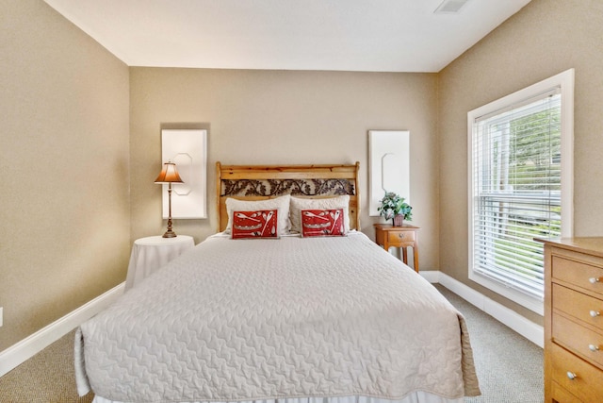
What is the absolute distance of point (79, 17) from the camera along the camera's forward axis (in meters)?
2.39

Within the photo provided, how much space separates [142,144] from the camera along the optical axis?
3361 mm

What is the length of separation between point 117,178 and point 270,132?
1778 mm

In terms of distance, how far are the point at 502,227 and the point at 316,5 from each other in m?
2.48

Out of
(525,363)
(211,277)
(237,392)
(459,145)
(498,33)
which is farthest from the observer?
(459,145)

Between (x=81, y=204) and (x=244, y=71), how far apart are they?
220 centimetres

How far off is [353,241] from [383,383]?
1.45 meters

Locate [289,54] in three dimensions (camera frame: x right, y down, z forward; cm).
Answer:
(-12, -155, 300)

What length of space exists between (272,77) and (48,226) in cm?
262

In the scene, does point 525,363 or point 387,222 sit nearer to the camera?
point 525,363

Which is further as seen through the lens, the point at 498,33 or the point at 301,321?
the point at 498,33

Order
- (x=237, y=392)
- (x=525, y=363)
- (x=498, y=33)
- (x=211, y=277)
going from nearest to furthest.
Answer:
(x=237, y=392)
(x=211, y=277)
(x=525, y=363)
(x=498, y=33)

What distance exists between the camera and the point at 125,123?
10.7ft

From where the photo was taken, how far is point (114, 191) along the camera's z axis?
3.07 m

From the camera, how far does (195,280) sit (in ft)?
5.11

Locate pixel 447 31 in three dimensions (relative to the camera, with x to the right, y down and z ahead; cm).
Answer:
(133, -155, 260)

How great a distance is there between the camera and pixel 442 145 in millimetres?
3457

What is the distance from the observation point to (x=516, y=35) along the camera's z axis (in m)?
2.30

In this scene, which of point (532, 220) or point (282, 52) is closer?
point (532, 220)

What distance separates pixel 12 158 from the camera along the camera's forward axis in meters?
1.94

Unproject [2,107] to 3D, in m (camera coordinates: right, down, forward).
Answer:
(-1.97, -0.62, 1.87)

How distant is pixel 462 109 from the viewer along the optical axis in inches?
120

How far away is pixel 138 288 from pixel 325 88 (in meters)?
2.90
